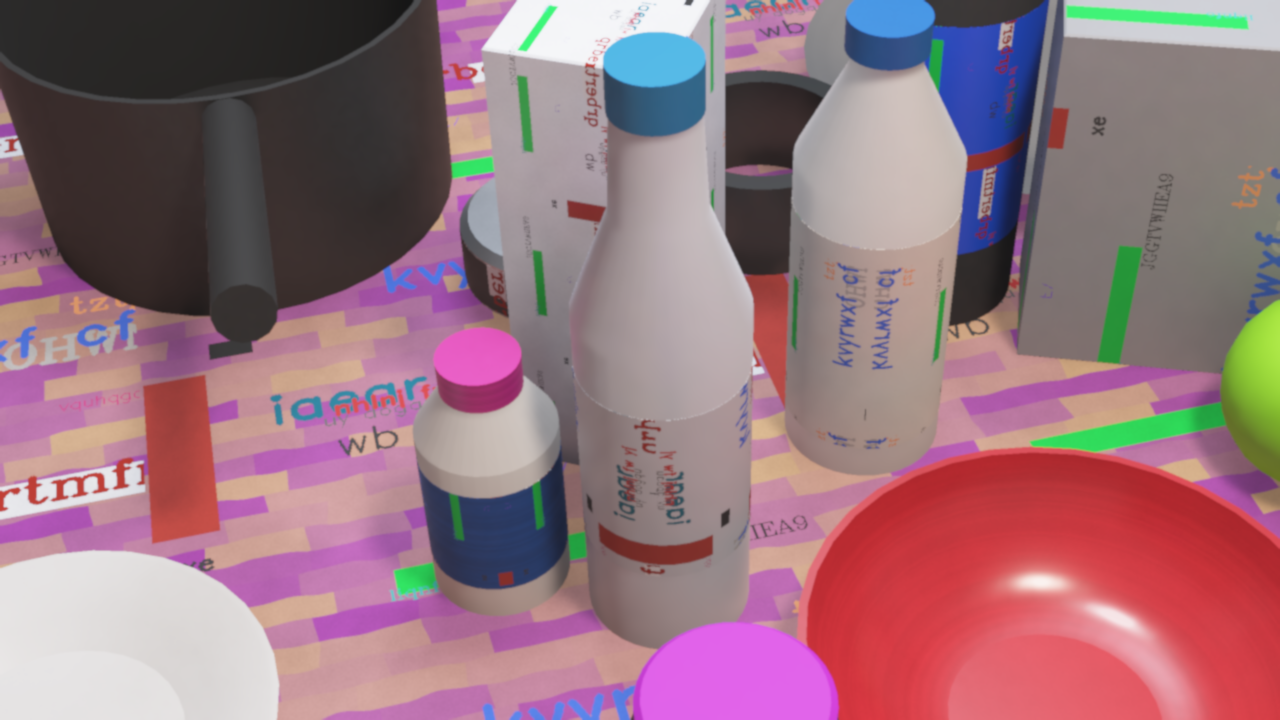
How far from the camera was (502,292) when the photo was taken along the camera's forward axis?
30.33 inches

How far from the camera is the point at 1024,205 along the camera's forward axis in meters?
0.836

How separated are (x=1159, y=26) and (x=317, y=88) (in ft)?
1.098

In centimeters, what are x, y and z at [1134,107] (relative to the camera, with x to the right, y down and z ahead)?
(18.6, -9.5, 66.7)

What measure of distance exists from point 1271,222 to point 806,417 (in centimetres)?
19.6

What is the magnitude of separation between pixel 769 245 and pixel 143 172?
0.892 feet

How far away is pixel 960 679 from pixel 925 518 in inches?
2.36

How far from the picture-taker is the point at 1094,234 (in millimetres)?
708

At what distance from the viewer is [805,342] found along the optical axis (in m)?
0.677

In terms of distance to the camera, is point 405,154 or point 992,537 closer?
point 992,537

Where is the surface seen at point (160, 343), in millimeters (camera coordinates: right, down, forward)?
(-211, -7, 780)

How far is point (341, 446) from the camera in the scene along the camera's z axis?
72.7cm

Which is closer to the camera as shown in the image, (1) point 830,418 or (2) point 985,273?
(1) point 830,418

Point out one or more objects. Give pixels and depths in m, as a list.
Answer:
- bottle (873,250): 0.631 m

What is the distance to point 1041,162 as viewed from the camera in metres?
0.714

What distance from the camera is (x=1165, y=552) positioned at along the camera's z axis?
2.099 ft

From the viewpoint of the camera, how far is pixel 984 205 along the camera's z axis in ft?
2.403

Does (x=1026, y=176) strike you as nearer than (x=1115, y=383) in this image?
No
